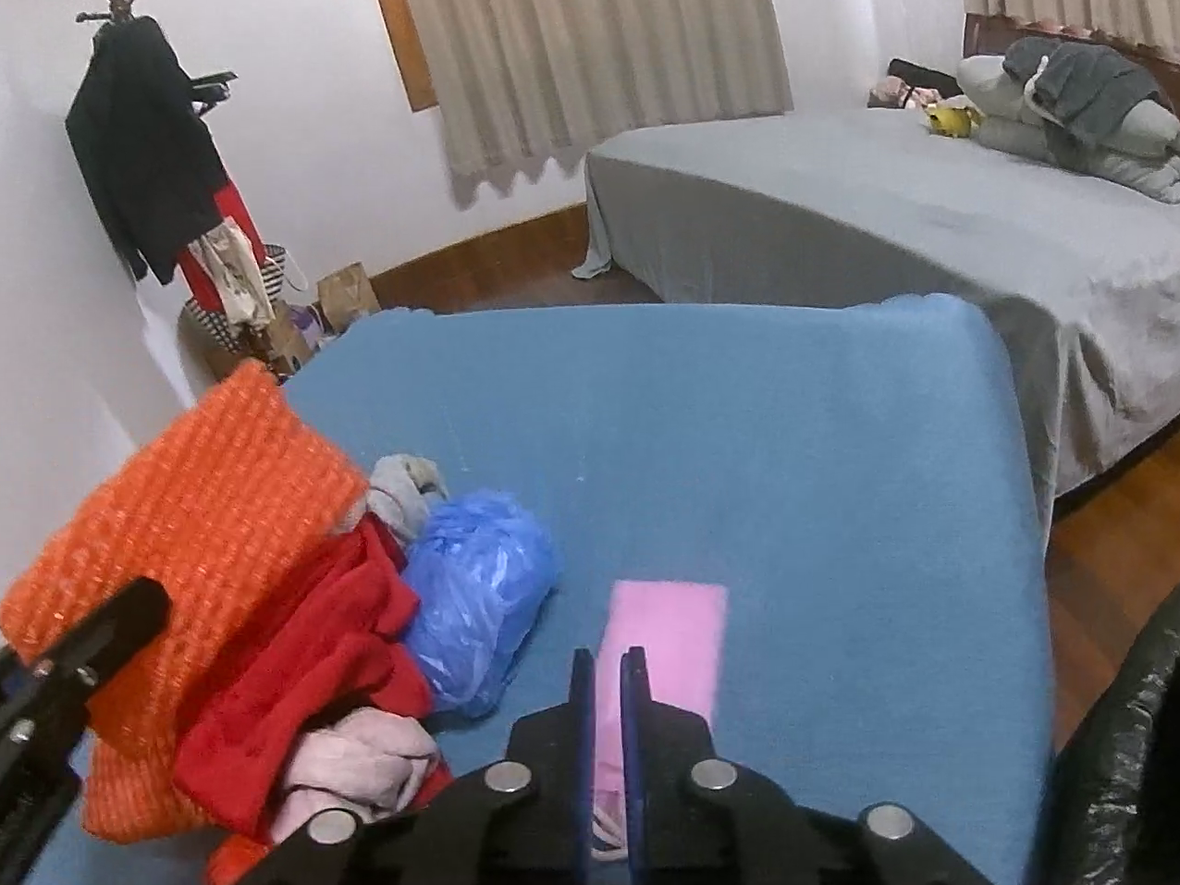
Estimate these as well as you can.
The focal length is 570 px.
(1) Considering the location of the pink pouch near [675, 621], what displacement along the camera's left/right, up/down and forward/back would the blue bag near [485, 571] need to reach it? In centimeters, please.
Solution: right: 6.3 centimetres, then down: 1.8 centimetres, then forward: 0.9 centimetres
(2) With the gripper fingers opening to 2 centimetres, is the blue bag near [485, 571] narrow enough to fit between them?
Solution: no
